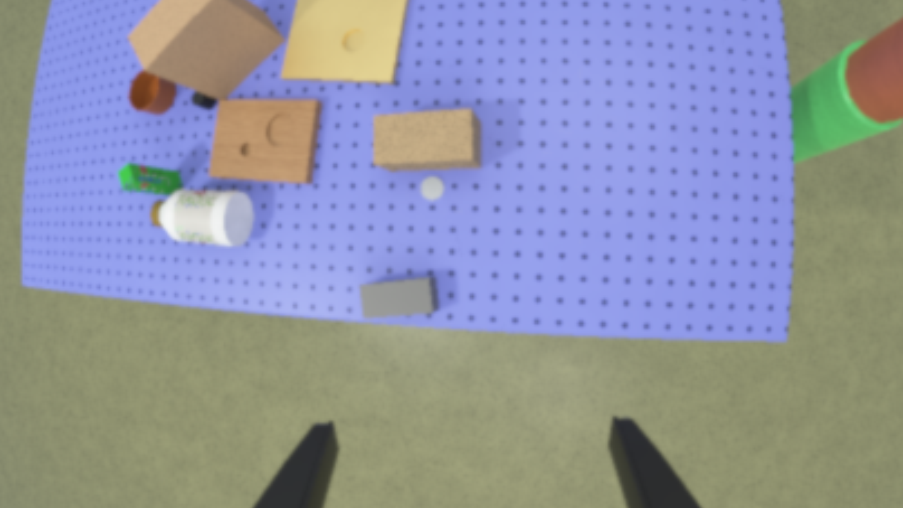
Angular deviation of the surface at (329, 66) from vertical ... 89 degrees
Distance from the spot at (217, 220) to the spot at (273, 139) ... 0.10 metres
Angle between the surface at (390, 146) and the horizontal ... 0 degrees
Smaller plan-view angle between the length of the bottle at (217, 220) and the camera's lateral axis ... 5 degrees
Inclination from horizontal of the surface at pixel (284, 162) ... 0 degrees
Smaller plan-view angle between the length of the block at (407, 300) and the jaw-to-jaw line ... 5 degrees
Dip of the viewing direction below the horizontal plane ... 78 degrees
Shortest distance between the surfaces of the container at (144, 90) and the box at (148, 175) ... 0.08 metres
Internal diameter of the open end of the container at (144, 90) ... 0.05 metres
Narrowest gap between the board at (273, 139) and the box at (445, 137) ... 0.08 metres
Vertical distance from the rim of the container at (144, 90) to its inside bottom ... 0.03 metres
